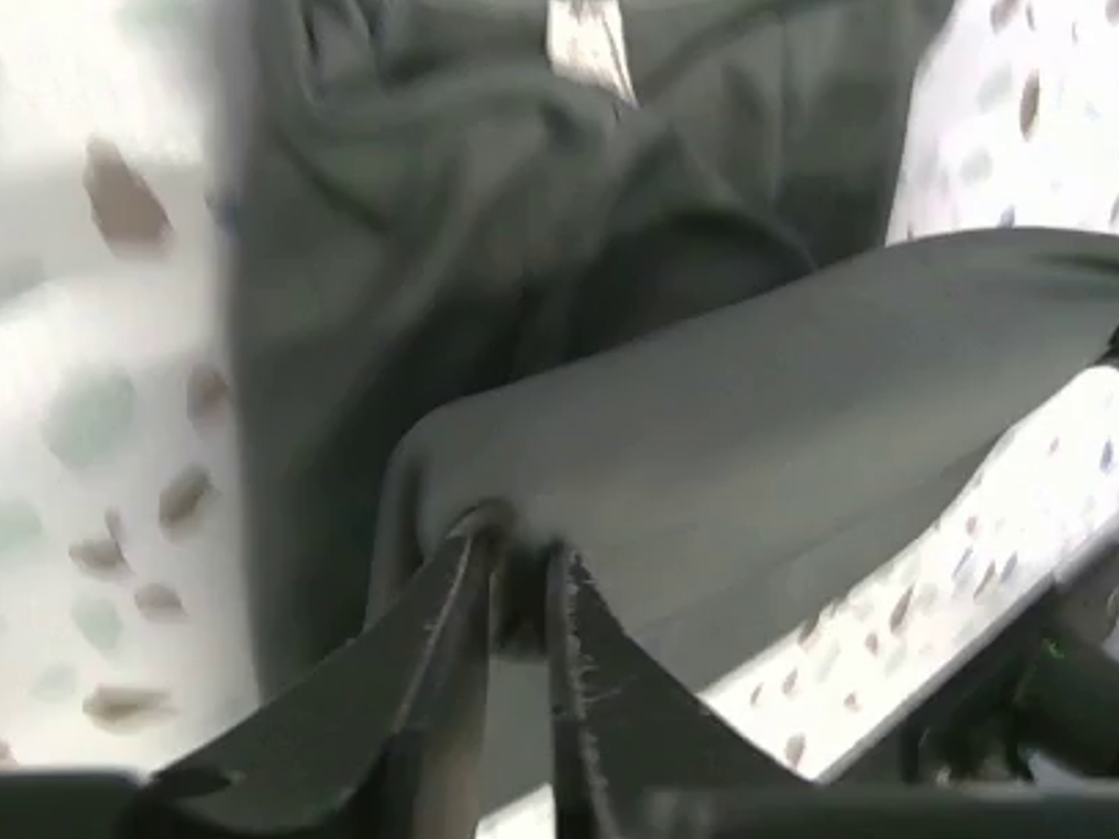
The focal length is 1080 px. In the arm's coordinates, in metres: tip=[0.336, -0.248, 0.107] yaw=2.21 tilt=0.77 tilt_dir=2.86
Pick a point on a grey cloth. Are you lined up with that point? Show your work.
Grey cloth: at (466, 221)
Going straight down, the gripper lands at: (410, 483)
Gap right in the picture ~ 0.048 m
Gap up in the picture ~ 0.022 m
Picture right, in the arm's axes = (cos(yaw), sin(yaw)) = (cos(2.21), sin(2.21)) = (-0.597, 0.803)
Picture up, in the arm's axes = (-sin(yaw), cos(yaw)) = (-0.803, -0.597)
Move = gap right * picture right + gap up * picture up = 0.048 * (-0.597, 0.803) + 0.022 * (-0.803, -0.597) = (-0.046, 0.025) m
Target = tip + move = (0.336, -0.248) + (-0.046, 0.025) = (0.290, -0.223) m
Length of the move = sqrt((-0.046)**2 + 0.025**2) = 0.052 m
Lined up (within 0.02 m)? 0.052 >= 0.02, so no
